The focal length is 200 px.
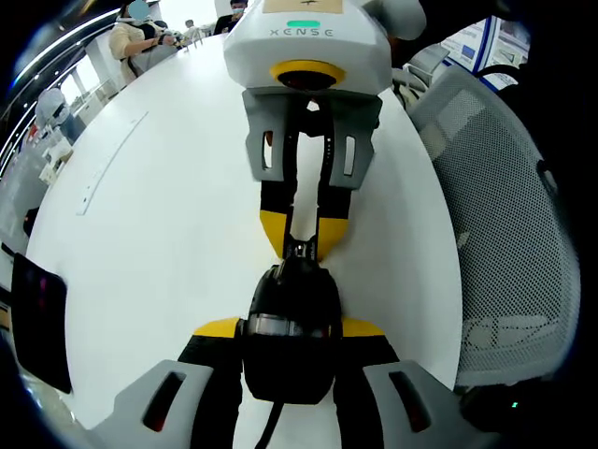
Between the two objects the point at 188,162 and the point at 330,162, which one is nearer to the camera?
the point at 330,162

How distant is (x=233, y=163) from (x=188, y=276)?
14.6 cm

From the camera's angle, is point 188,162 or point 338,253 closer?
point 338,253

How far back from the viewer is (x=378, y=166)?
22.7cm

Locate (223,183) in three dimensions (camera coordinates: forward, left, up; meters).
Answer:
(0.222, 0.084, 0.053)

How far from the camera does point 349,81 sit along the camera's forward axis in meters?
0.06

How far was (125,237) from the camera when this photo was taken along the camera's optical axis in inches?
7.57

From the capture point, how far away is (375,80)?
0.193 ft

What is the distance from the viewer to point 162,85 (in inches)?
16.12

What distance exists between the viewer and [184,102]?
1.051 feet

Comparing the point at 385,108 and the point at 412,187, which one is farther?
the point at 385,108

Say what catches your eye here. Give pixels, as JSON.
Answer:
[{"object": "grey mesh chair", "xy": [504, 215]}]

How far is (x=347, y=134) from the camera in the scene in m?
0.11

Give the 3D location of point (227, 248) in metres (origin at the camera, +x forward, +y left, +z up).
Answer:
(0.190, 0.067, -0.020)

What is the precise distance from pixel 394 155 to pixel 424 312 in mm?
202

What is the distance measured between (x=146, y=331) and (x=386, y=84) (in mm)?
281

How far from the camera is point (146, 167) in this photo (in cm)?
23.7

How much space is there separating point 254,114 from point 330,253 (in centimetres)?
13.7
